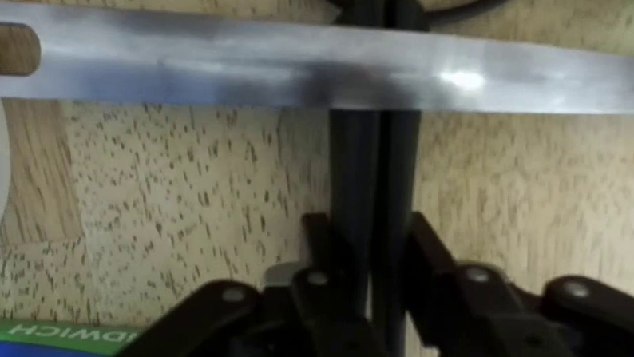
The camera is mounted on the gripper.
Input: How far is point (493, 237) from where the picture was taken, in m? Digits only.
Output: 0.178
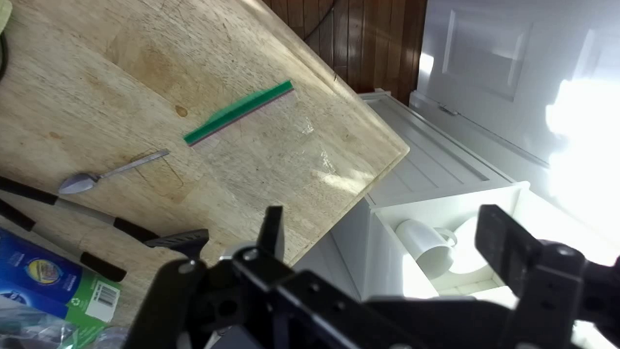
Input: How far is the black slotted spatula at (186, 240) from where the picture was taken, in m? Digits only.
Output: 0.560
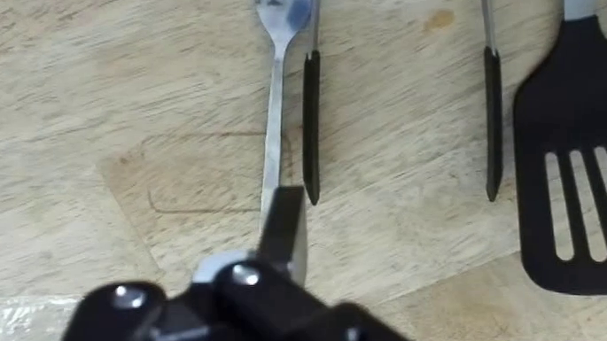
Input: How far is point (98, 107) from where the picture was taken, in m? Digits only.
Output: 0.311
